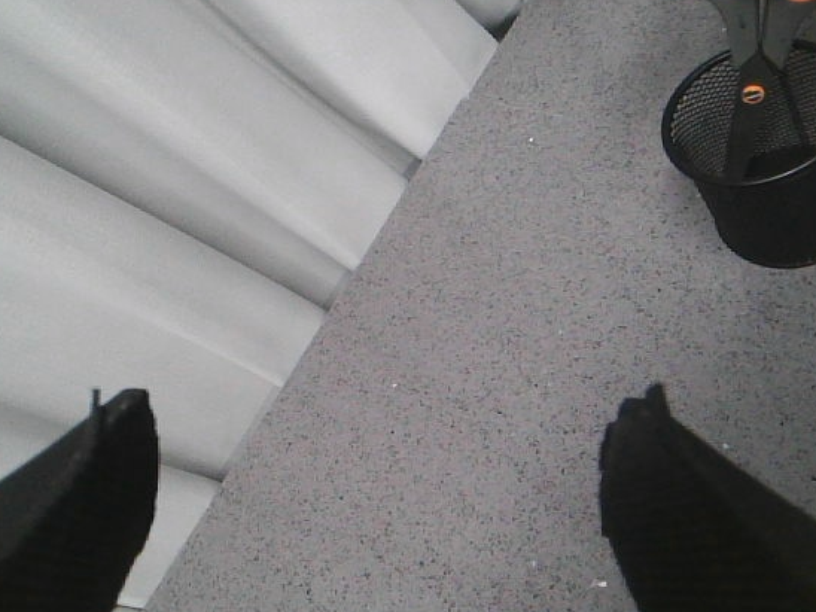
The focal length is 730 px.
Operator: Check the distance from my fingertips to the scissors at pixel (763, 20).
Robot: Approx. 12.0 in.
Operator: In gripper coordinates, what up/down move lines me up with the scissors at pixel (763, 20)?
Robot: Up by 1.8 in.
